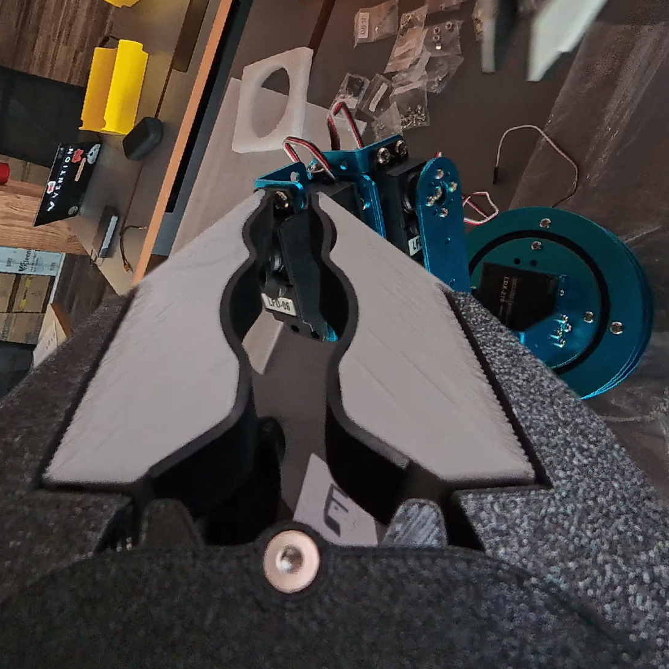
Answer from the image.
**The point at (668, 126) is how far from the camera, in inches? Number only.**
12.6

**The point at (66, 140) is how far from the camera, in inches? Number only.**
93.8

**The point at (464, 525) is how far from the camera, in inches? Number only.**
2.6

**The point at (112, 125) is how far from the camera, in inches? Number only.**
53.8

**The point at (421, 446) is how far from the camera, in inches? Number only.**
2.9

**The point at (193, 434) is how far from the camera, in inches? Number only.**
2.8

